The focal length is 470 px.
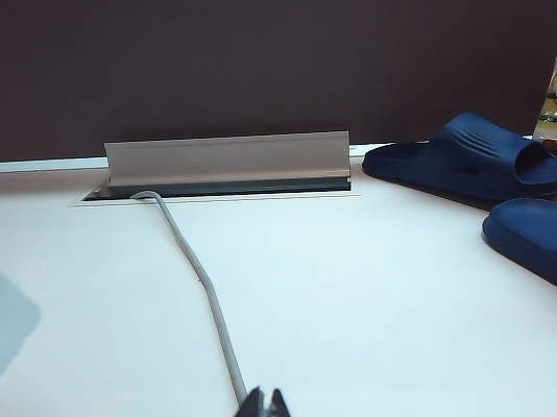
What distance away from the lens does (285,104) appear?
2.352ft

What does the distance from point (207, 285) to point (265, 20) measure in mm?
399

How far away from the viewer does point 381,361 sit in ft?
1.105

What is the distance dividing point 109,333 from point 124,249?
14.9cm

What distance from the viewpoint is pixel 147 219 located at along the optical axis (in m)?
0.606

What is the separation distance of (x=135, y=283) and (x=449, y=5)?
0.527 metres

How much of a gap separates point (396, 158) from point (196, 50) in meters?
0.328

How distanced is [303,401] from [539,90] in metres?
0.580

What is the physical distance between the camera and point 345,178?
0.670m

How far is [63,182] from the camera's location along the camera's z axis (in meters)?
0.764

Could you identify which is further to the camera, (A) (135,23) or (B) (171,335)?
(A) (135,23)

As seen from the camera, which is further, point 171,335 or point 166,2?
point 166,2

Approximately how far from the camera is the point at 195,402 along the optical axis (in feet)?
1.056

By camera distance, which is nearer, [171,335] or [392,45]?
[171,335]

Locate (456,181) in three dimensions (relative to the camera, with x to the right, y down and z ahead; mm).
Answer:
(212, -32, 556)

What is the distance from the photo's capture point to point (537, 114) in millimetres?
676

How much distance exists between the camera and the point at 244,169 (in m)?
0.727

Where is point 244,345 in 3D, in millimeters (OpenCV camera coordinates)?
(-26, 106, 368)

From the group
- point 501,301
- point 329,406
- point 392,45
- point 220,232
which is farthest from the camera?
point 392,45

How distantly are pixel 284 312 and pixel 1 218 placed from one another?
455mm

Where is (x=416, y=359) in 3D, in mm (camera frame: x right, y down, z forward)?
(99, 108, 335)

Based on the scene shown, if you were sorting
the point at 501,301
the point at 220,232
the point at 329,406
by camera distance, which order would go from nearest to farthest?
the point at 329,406
the point at 501,301
the point at 220,232

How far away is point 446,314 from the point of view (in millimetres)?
376
